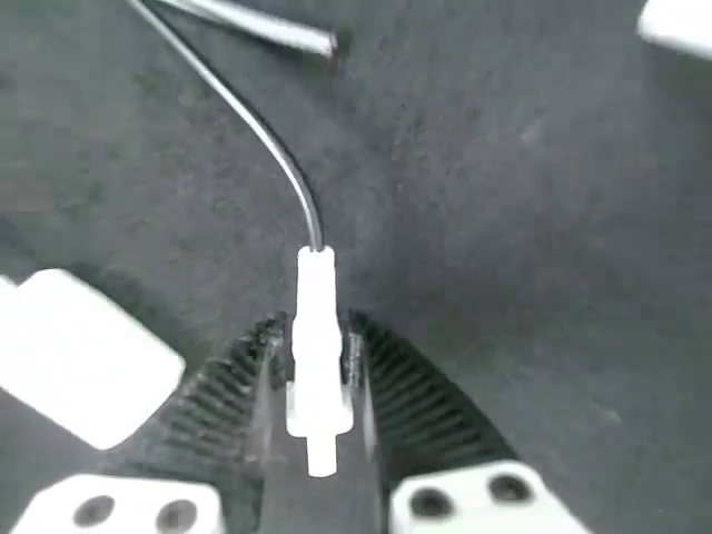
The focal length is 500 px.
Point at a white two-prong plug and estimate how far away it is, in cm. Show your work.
Position in the image: (319, 411)
Endpoints: (320, 251), (320, 476)
Size in pixels = 476 - 251 = 225 px
True size ≈ 5.5 cm
Distance from the camera = focal length * true size / size in pixels = 500 * 5.5 / 225 = 12.2 cm
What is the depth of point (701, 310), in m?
0.150
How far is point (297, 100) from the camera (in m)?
0.125
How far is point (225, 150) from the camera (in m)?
0.131
